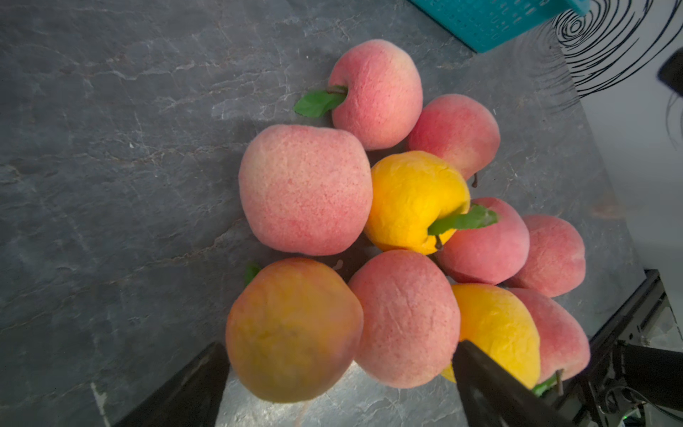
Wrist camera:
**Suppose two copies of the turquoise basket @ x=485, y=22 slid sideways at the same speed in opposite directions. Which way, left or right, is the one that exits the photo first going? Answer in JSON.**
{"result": "right"}

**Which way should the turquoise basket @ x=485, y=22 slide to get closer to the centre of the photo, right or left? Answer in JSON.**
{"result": "left"}

